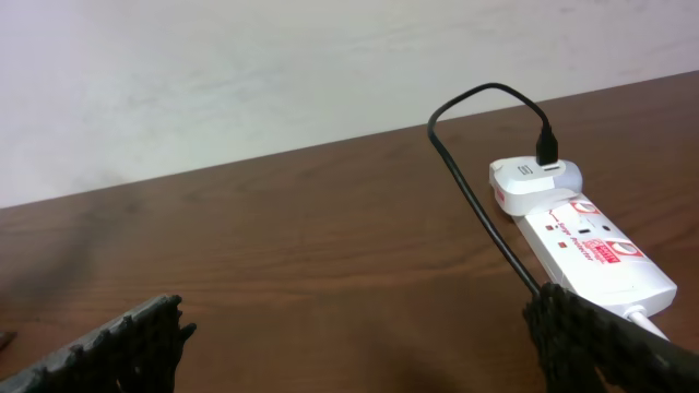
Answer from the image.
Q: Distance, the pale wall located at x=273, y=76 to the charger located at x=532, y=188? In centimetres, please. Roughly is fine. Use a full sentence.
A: distance from the pale wall located at x=273, y=76 to the charger located at x=532, y=188 is roughly 42 cm
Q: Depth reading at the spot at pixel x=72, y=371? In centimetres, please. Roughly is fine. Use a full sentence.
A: The distance from the camera to the spot at pixel x=72, y=371 comes out to 6 cm.
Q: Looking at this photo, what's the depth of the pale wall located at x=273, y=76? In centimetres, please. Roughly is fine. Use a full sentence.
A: The depth at the pale wall located at x=273, y=76 is 56 cm.
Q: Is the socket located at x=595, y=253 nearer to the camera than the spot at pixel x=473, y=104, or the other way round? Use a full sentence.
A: Comparing the spot at pixel x=473, y=104 with the socket located at x=595, y=253, the nearer to the camera is the socket located at x=595, y=253.
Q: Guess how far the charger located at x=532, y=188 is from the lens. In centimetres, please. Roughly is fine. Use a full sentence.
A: The charger located at x=532, y=188 appears at a camera distance of 31 cm.
